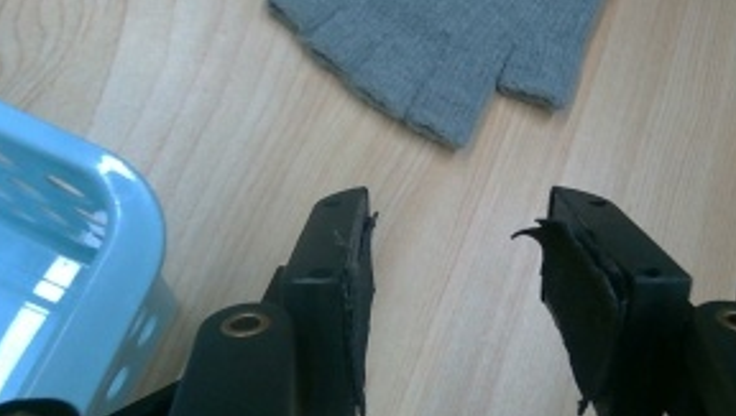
The scene depth at the point at [249, 350] is 71 mm.
The distance of the point at [249, 350] from the point at [221, 93] is about 149 mm.
The point at [251, 118] appears at a camera distance of 201 mm.
The distance from the camera to the point at [502, 299] is 188 mm.
